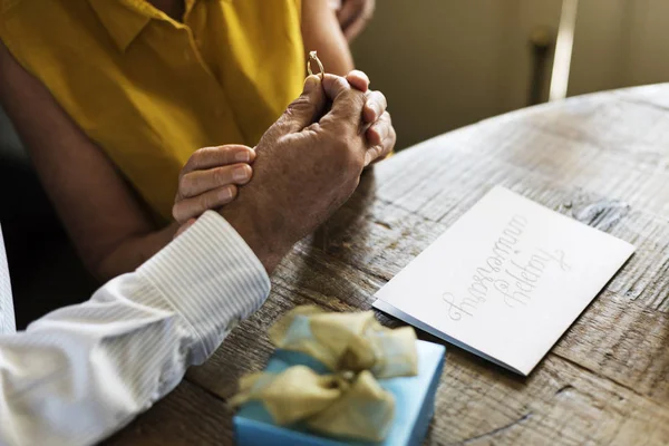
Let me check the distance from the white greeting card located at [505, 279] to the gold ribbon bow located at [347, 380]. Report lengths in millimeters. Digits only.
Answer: 208
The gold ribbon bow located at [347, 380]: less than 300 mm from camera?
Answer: No.
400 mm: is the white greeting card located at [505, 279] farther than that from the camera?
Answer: Yes.
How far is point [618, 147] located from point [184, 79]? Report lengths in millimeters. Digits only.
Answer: 393
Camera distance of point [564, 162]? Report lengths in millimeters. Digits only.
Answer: 956
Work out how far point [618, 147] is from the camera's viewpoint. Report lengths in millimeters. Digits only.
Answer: 974
